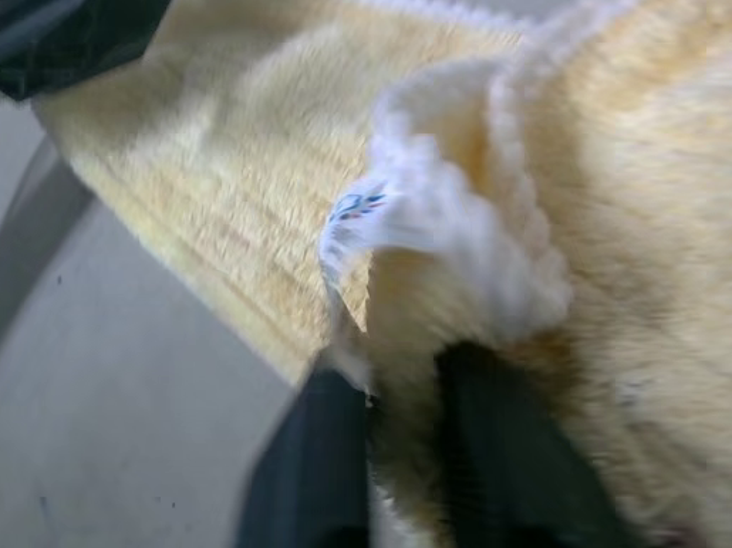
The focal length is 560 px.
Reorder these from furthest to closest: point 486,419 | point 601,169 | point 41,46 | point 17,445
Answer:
point 17,445 > point 41,46 > point 601,169 > point 486,419

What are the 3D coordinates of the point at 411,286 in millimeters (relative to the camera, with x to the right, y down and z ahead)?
(6, 2, 78)

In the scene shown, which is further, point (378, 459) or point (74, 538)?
point (74, 538)

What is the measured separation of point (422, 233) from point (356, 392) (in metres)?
0.024

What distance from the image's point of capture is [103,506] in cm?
17.6

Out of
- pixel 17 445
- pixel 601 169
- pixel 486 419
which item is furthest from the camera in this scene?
pixel 17 445

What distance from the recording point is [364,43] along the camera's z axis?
0.184 m

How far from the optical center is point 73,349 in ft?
0.704

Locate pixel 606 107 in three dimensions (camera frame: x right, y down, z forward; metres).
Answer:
(0.044, -0.031, 0.107)

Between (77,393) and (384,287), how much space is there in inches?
6.80

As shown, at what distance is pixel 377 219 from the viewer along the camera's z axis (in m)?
0.079

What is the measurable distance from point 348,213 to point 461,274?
19 millimetres

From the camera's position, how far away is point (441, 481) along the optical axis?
0.076 m

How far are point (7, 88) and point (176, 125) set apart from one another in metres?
0.060

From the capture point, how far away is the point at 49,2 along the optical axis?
5.60 inches

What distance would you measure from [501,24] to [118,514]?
0.188 metres

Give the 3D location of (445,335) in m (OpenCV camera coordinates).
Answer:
(0.011, 0.009, 0.078)

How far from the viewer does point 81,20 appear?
0.143 meters

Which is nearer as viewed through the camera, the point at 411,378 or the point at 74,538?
the point at 411,378

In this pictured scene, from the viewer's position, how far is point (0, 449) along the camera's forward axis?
0.213 m

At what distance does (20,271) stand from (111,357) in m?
0.096

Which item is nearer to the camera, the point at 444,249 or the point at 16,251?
the point at 444,249

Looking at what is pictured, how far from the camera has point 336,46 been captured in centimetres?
18.7
